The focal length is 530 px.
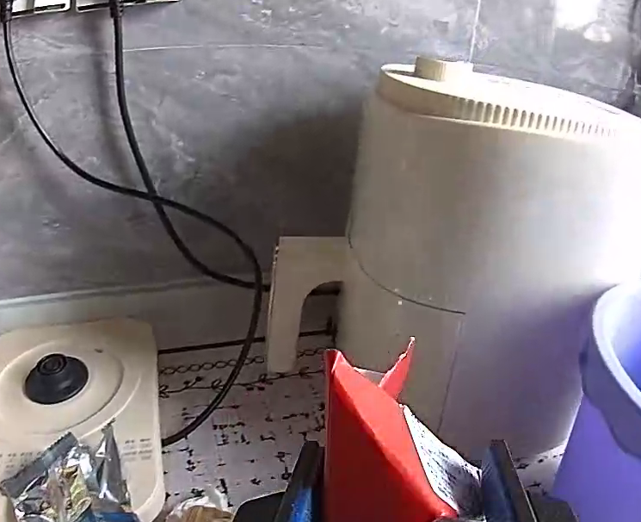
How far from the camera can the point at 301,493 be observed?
0.096m

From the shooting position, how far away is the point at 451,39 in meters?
0.443

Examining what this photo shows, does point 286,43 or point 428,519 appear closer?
point 428,519

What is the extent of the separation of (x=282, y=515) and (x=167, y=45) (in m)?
0.391

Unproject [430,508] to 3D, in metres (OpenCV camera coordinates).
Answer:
(0.019, 0.045, 0.087)

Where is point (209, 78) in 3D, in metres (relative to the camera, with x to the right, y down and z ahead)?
(-0.093, -0.149, 0.411)

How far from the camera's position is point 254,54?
41.2cm

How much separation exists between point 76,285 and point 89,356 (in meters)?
0.077

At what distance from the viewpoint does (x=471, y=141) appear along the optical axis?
0.256 metres

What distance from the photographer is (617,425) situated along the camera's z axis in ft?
0.623

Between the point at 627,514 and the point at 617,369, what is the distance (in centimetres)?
7.4

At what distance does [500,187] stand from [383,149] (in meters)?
0.074

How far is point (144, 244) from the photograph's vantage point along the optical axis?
0.457 meters

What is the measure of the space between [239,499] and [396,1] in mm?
409

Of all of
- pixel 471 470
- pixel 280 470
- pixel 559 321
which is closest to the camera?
pixel 471 470

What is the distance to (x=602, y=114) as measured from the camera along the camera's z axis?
29.0 cm

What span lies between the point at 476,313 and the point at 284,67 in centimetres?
26.0

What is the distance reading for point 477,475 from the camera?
11.0 centimetres

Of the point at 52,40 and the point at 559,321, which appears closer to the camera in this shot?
the point at 559,321

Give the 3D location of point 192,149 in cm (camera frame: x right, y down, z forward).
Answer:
(-10.9, -9.5, 43.4)

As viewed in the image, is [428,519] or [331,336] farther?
[331,336]

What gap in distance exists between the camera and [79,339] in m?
0.431

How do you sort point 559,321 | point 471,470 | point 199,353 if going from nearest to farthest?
point 471,470 → point 559,321 → point 199,353
